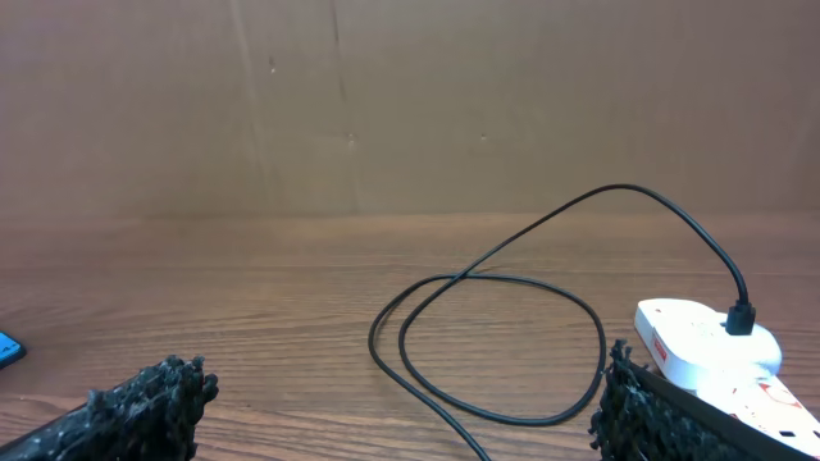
<question>gripper pushed 9.6 inches where it points... still short of the white adapter? True or false?</question>
<answer>False.</answer>
<question>Do we move right or left to line up with the white adapter?</question>
<answer>right</answer>
